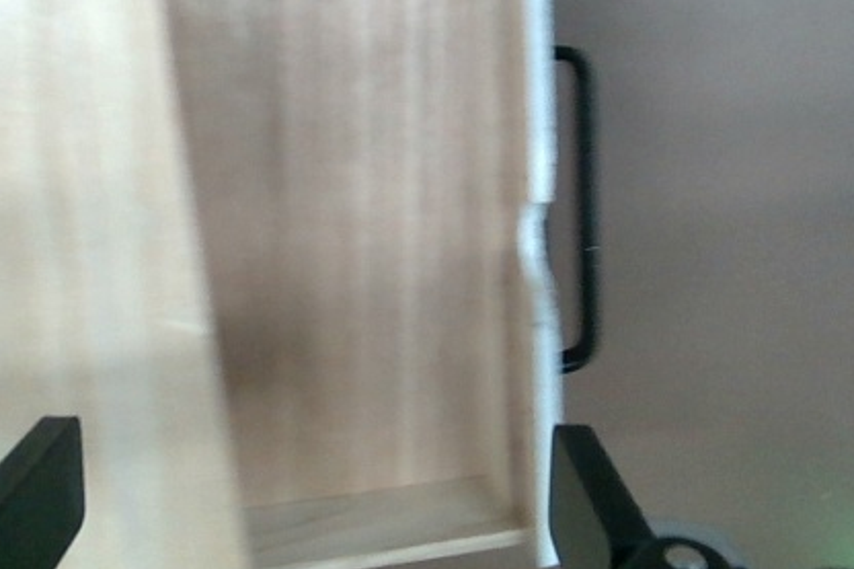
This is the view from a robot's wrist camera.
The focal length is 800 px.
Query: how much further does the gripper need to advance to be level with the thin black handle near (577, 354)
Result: 382 mm
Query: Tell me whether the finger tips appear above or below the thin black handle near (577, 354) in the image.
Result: below
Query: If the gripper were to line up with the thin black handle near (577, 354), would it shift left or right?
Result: right
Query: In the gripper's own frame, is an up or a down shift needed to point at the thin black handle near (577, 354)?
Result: down
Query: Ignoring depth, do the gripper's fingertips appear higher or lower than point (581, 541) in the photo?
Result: higher
